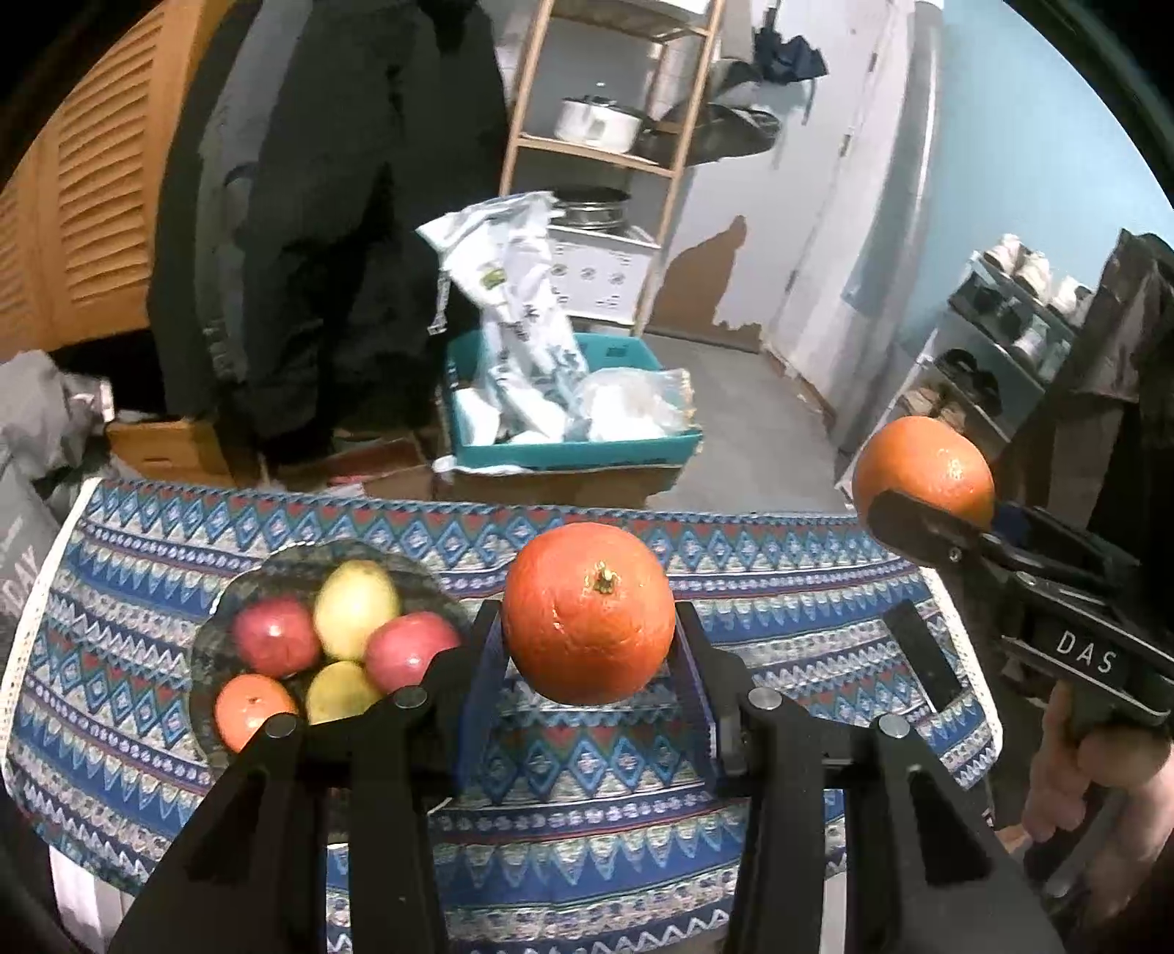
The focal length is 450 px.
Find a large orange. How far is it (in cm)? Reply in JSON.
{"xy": [588, 614], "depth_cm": 9.1}
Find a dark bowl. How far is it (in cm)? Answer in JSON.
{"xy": [295, 571], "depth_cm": 30.9}
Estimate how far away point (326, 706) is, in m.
0.236
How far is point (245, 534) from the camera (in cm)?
34.6
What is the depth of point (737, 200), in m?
1.347
